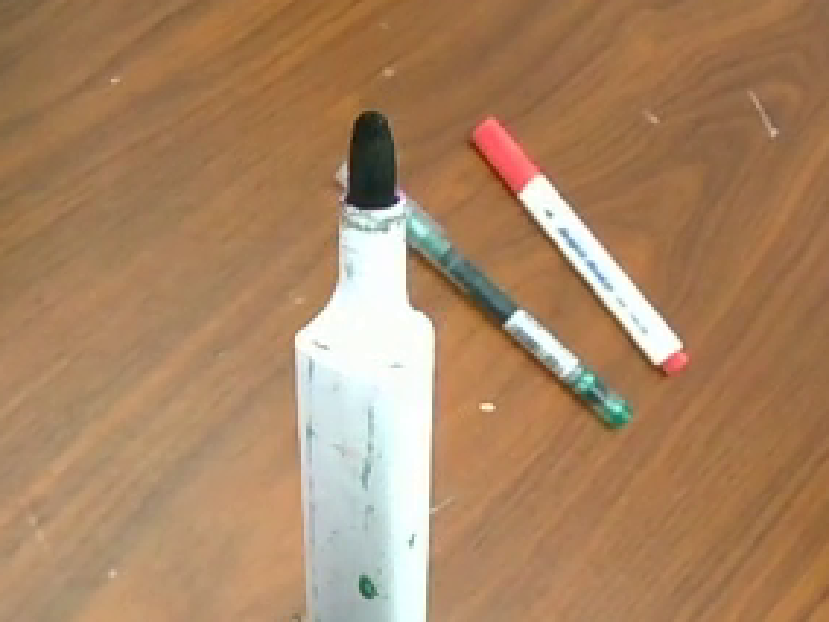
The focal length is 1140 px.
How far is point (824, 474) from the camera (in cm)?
46.5
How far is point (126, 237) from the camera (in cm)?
38.2
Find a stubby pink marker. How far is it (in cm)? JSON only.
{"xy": [518, 170], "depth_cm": 44.0}
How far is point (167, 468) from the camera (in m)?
0.365
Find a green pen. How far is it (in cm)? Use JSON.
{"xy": [427, 237], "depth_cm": 42.0}
